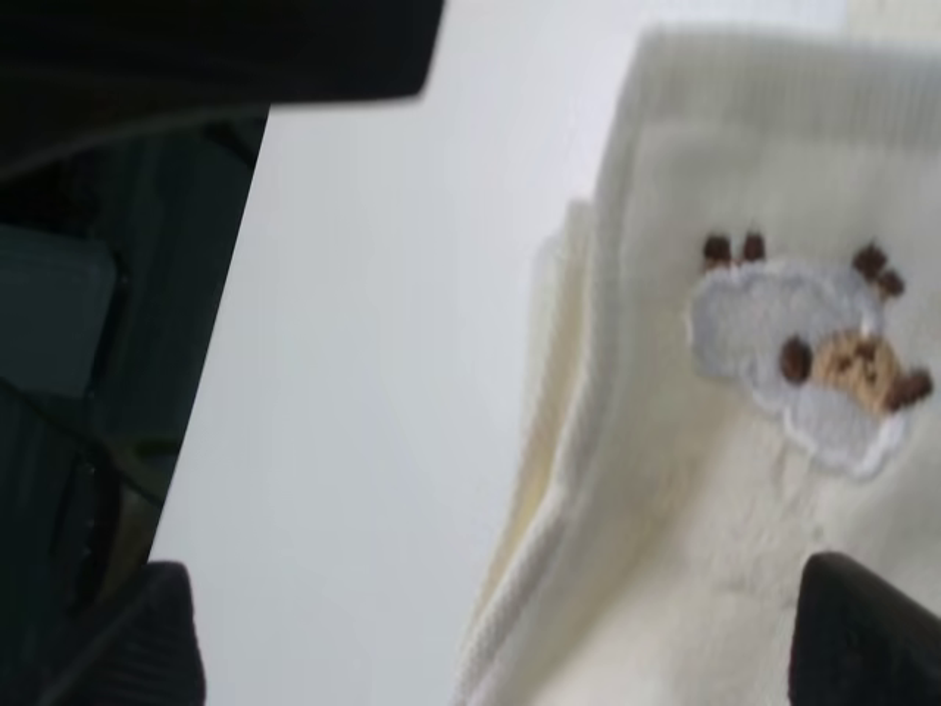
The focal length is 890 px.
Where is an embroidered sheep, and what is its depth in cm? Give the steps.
Pixel: (800, 361)
Edge pixels: (704, 247), (915, 403)
Span in the image = √((915 - 704)² + (403 - 247)²) = 262 px
True span ≈ 4.0 cm
Distance from the camera = focal length · true span / span in the image = 890 · 4.0 / 262 = 13.6 cm
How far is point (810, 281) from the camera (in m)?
0.138
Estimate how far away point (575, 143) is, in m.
0.241
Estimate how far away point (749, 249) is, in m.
0.144
